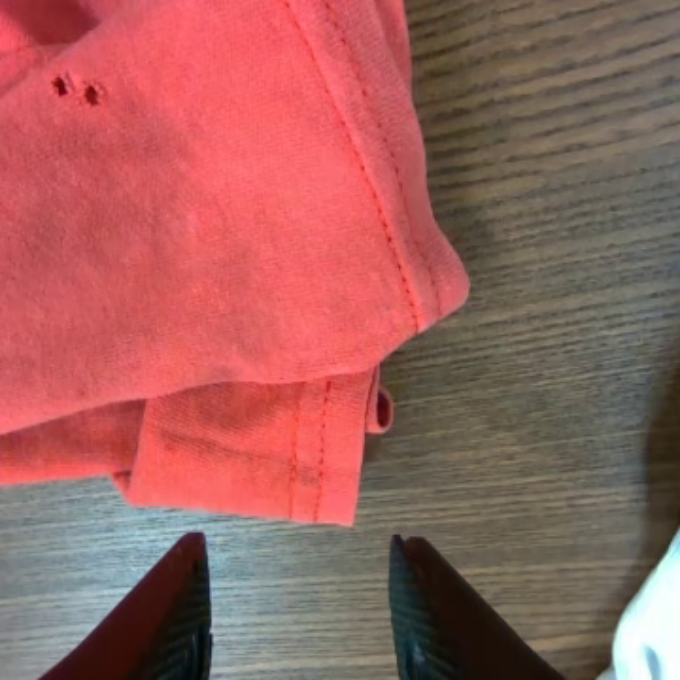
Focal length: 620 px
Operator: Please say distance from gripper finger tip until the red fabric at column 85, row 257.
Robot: 7.5 cm.
